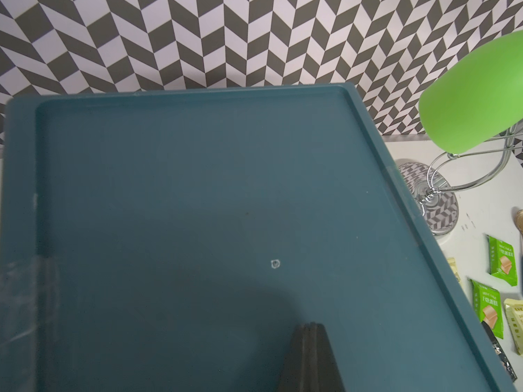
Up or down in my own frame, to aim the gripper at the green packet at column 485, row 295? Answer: Shift down.
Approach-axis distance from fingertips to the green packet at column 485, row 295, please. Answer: It's 8.1 in.
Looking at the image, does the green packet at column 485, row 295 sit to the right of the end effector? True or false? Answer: true
